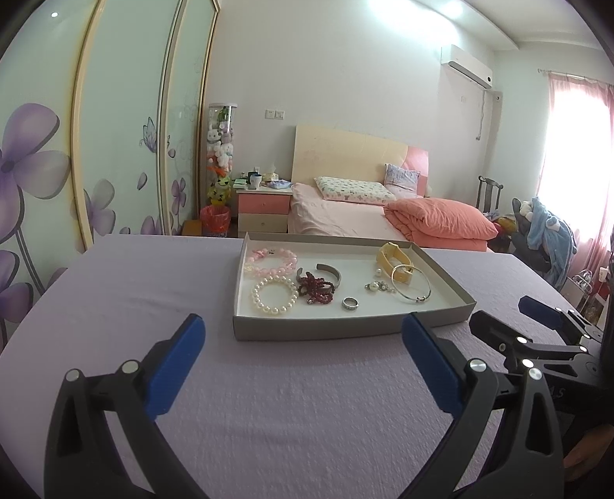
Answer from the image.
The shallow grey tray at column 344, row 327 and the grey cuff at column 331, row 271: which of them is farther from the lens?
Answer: grey cuff
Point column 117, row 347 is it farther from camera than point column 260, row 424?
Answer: Yes
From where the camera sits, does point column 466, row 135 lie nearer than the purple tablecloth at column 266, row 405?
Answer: No
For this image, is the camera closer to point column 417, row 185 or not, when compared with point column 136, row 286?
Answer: No
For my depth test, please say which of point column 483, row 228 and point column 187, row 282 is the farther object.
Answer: point column 483, row 228
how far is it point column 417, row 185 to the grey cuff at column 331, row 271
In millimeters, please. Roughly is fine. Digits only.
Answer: 2373
